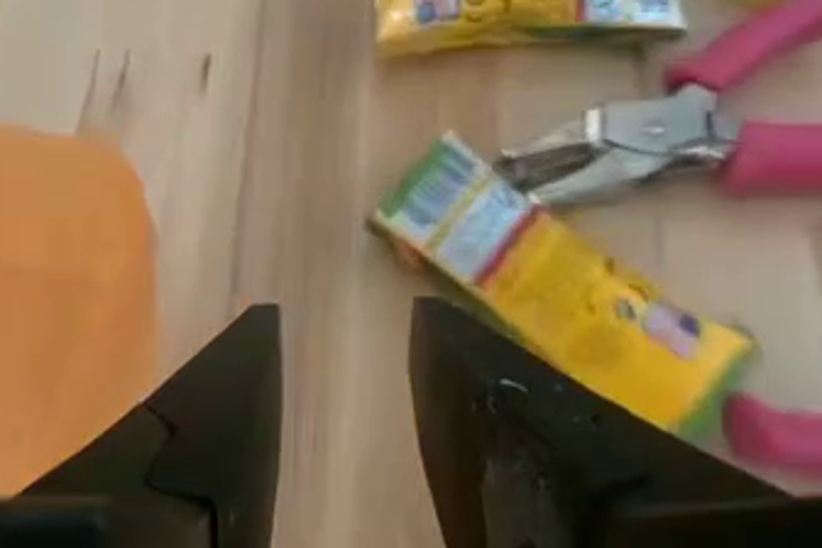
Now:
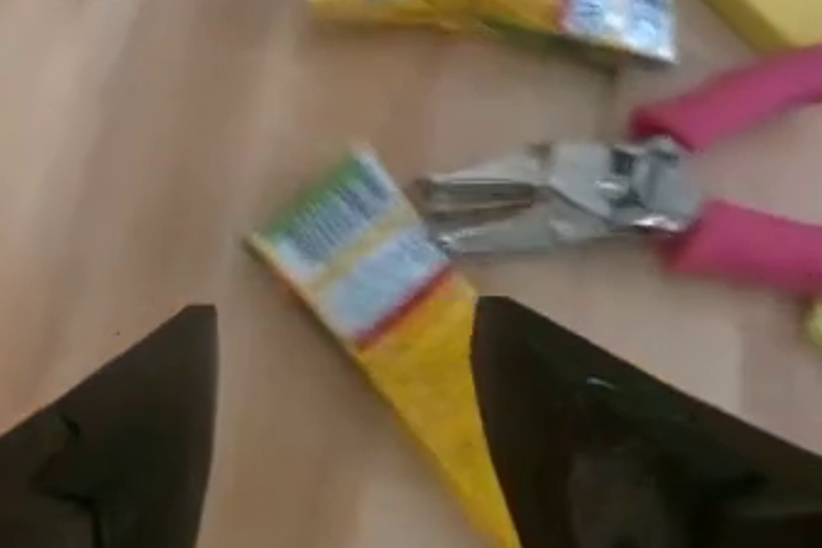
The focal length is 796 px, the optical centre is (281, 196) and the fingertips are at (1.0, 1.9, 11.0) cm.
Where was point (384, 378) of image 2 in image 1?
[500, 303]
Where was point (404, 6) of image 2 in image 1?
[455, 29]
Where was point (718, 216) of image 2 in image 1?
[752, 135]
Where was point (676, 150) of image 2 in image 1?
[705, 93]
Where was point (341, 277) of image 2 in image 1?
[450, 232]
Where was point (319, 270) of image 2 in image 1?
[431, 229]
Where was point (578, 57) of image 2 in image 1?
[606, 43]
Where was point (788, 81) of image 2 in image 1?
[784, 19]
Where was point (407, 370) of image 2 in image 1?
[520, 292]
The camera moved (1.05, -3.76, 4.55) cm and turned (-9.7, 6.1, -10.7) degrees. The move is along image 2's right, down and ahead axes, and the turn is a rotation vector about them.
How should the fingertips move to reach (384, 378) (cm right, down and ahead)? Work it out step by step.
Same point in image 1: (500, 303)
Lens distortion: small
Corrected for the turn = (500, 303) rotated by (9.7, -6.1, 10.7) degrees = (399, 197)
Shift in y = 197 - 378 = -181 px
Pixels from centre = 197 - 196 = 1 px
Depth = (focal length · move down - pixels from centre · move ahead) / shift = (796 · (-3.76) - 1 · 4.55) / (-181) = (-2992.96 - 4.55) / (-181) = -2997.51 / (-181) = 16.6 cm
Right of the camera = (x - centre x) · depth / focal length = (384 - 281) · 16.6 / 796 = 2.1 cm
Down from the camera = (y - centre y) · depth / focal length = (378 - 196) · 16.6 / 796 = 3.8 cm
Offset = (right, down, depth) - fingertips = (2.1, 3.8, 16.6) - (1.0, 1.9, 11.0) = (1.1, 1.9, 5.6) cm
Is that point where the fingertips would close? no
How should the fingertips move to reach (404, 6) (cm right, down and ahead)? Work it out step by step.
Same point in image 1: (455, 29)
Lens distortion: small
Corrected for the turn = (455, 29) rotated by (9.7, -6.1, 10.7) degrees = (416, -84)
Shift in y = -84 - 6 = -90 px
Pixels from centre = -84 - 196 = -280 px
Depth = (focal length · move down - pixels from centre · move ahead) / shift = (796 · (-3.76) - (-280) · 4.55) / (-90) = (-2992.96 - (-1274)) / (-90) = -1718.96 / (-90) = 19.1 cm
Right of the camera = (x - centre x) · depth / focal length = (404 - 281) · 19.1 / 796 = 3.0 cm
Down from the camera = (y - centre y) · depth / focal length = (6 - 196) · 19.1 / 796 = -4.6 cm
Offset = (right, down, depth) - fingertips = (3.0, -4.6, 19.1) - (1.0, 1.9, 11.0) = (2.0, -6.5, 8.1) cm
Is that point where the fingertips would close? no
